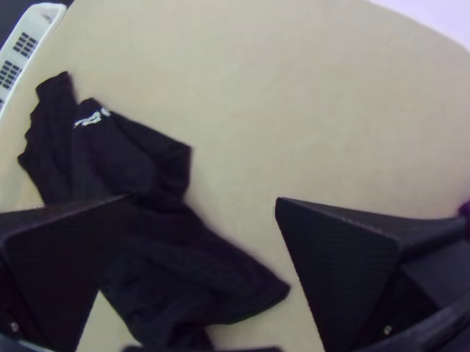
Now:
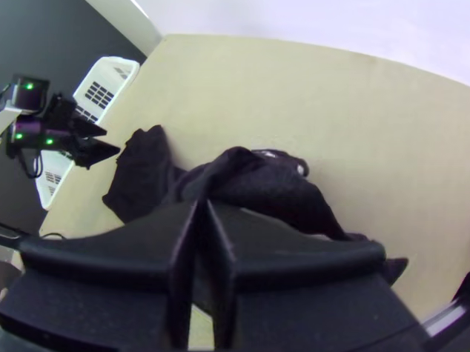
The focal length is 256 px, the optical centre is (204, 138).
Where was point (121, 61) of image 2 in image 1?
[49, 7]
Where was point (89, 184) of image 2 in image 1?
[10, 145]
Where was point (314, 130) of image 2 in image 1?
[259, 70]
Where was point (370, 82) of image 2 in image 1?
[329, 20]
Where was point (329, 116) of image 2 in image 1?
[278, 55]
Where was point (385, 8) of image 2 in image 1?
out of view
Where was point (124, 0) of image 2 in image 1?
out of view
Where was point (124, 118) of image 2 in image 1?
[45, 66]
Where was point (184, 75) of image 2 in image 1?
[110, 13]
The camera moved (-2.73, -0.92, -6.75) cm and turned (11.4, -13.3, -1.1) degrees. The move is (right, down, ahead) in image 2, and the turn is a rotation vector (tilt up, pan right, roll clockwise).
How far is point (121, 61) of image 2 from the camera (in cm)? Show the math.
Match in image 1: (49, 7)
Lens distortion: too large to triangulate
Estimated depth ≈ 81.6 cm
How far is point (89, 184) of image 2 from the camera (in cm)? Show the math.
Match in image 1: (10, 145)
Lens distortion: too large to triangulate
Estimated depth ≈ 59.1 cm
